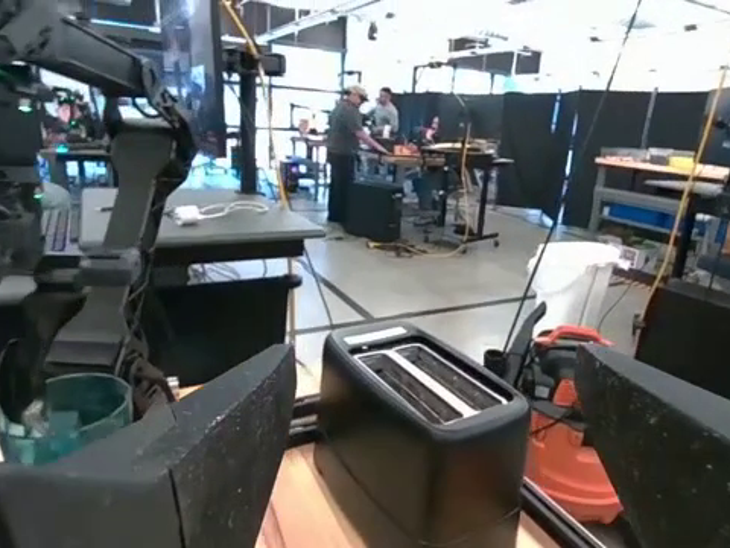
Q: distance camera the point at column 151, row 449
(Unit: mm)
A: 62 millimeters
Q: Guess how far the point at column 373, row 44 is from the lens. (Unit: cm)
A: 527.4 centimeters
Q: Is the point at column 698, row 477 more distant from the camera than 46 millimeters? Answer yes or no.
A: yes
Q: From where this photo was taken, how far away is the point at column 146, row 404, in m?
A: 0.500 meters
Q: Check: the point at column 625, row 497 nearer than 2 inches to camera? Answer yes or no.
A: no
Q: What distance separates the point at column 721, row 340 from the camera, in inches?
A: 76.3 inches
